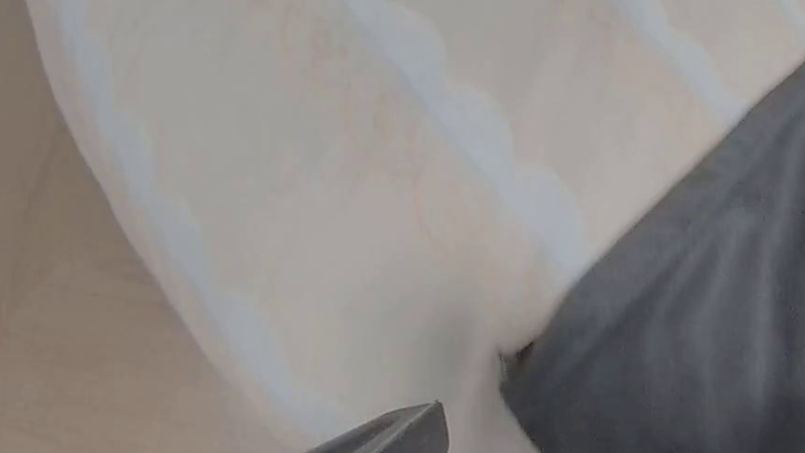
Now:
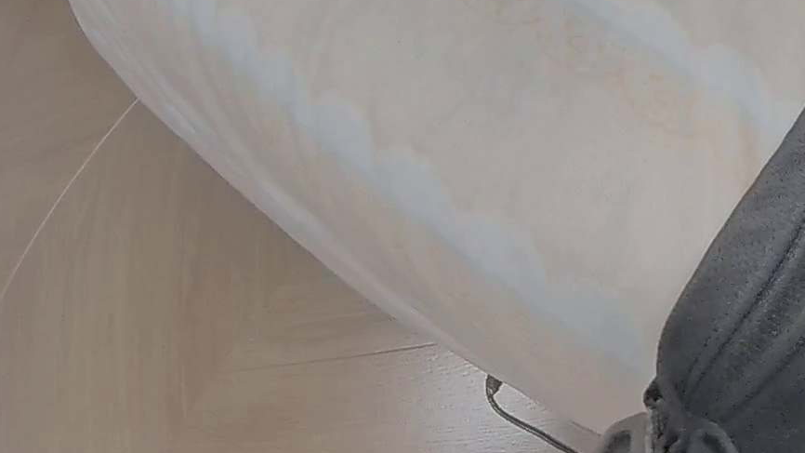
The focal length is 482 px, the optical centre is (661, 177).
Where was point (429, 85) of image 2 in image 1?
[219, 133]
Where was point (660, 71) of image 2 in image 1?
[465, 178]
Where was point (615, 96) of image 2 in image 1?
[405, 198]
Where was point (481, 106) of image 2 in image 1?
[262, 174]
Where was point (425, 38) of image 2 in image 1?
[230, 75]
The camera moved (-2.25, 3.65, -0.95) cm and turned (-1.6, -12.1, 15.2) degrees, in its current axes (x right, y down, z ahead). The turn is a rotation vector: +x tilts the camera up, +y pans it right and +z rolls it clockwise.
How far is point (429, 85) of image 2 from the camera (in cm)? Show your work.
Match in image 1: (219, 133)
Lens distortion: too large to triangulate
Estimated depth ≈ 11.9 cm
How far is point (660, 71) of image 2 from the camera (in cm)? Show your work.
Match in image 1: (465, 178)
Lens distortion: too large to triangulate
Estimated depth ≈ 13.3 cm
